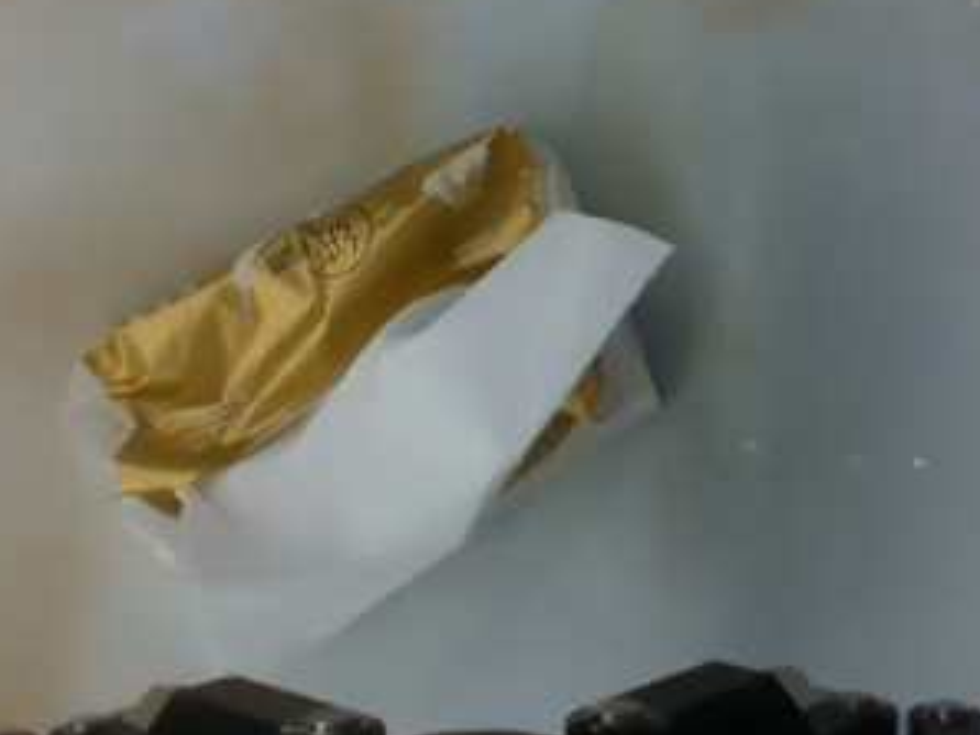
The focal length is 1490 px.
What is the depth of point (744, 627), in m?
0.43
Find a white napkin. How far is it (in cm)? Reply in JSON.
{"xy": [311, 529], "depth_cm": 34.7}
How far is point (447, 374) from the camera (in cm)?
32.5
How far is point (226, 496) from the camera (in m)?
0.38
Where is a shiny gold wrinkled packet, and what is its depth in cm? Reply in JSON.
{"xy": [216, 367], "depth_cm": 40.4}
